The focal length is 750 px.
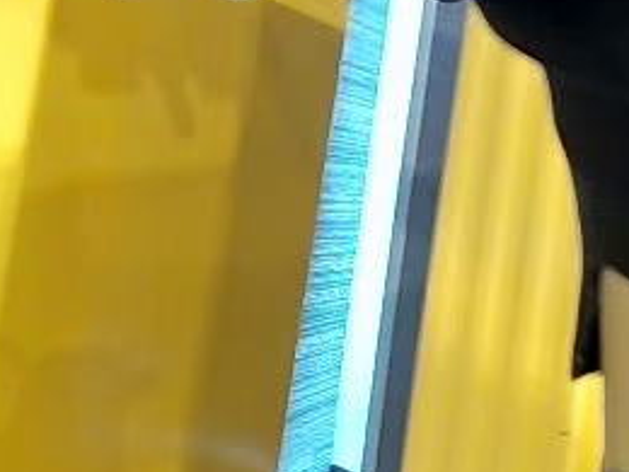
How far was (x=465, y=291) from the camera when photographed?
0.183 meters

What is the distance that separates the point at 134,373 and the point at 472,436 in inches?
16.40

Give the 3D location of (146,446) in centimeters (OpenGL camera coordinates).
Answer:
(-12.7, -15.5, -58.5)

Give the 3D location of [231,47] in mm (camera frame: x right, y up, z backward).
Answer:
(-67, 151, -587)

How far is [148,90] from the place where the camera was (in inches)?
20.34

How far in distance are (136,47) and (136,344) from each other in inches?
8.40

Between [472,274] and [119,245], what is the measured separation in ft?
1.243

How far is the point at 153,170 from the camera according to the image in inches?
21.04

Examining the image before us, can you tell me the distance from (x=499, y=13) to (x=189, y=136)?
0.515 meters

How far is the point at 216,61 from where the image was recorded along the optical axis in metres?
0.572

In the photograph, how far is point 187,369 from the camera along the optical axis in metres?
0.611

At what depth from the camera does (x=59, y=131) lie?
1.498ft

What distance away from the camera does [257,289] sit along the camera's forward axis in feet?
2.233

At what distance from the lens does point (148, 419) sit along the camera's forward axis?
58.2 centimetres

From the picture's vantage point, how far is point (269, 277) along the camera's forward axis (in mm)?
694

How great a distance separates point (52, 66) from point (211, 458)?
37.1 centimetres

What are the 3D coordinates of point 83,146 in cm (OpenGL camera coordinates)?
(-14.9, 5.8, -47.6)
